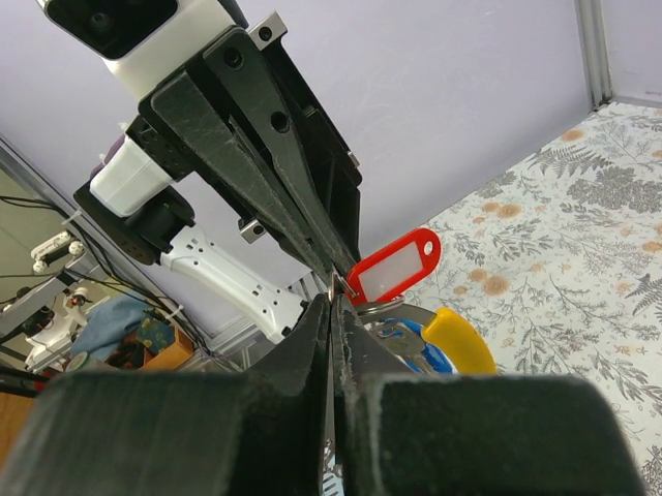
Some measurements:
the spot at (641, 342) distance from lens	46.3 centimeters
the spot at (548, 68) distance from lens	82.5 centimeters
the spot at (601, 327) distance from lens	49.8 centimeters
the spot at (241, 75) distance from lens	17.1 centimeters
